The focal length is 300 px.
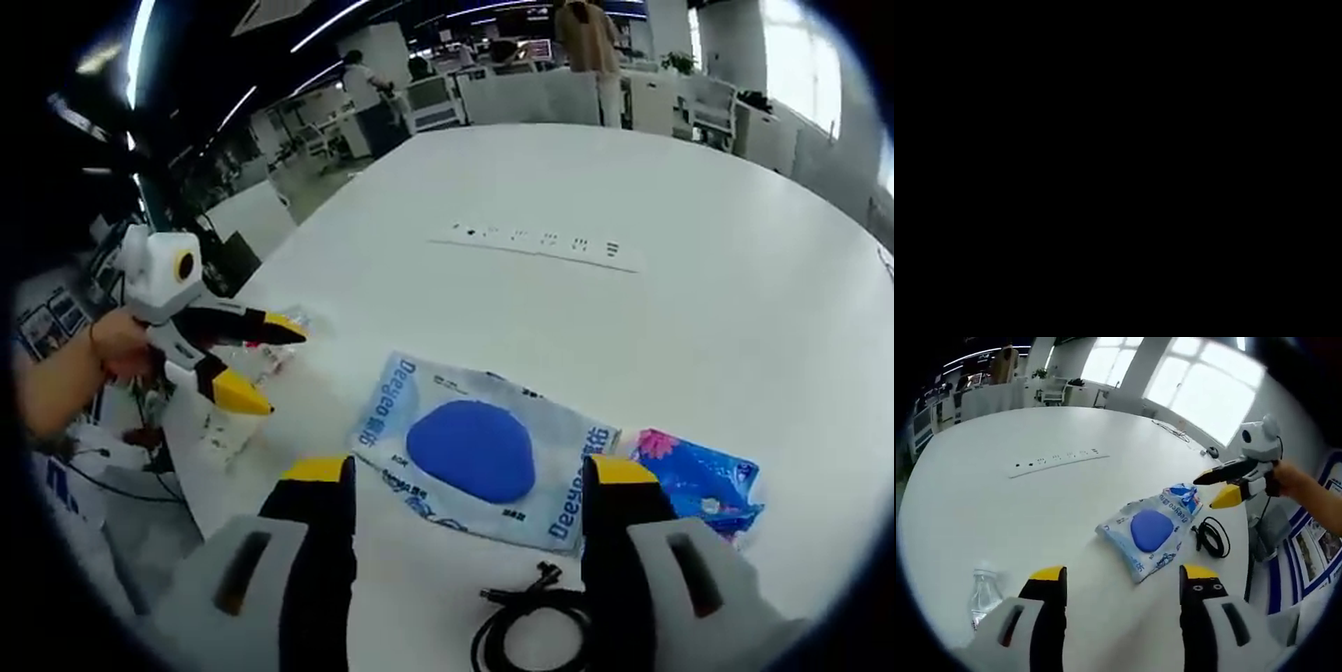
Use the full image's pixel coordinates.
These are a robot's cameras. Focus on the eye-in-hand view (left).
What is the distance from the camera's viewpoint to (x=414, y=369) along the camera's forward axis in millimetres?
274

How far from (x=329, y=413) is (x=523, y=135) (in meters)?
0.781

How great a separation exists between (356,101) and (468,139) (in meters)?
3.105

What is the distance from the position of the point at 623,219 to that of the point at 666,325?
192 mm

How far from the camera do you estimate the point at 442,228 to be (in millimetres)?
443

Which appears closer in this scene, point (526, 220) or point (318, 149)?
point (526, 220)

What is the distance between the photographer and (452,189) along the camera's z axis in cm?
52.7

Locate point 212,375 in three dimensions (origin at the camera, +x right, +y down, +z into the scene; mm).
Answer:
(-182, 36, 155)

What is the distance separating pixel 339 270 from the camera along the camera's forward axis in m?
0.451

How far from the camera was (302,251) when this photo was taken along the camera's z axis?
54.8 centimetres

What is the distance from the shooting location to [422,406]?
0.257 meters

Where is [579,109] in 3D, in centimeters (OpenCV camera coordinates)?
(37.5, -70.0, 71.1)

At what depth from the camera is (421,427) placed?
0.242 m

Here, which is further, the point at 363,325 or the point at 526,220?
the point at 526,220

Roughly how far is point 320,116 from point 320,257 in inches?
207.03

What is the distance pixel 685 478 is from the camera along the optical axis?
15.2 cm

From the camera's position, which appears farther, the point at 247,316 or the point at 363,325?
the point at 363,325
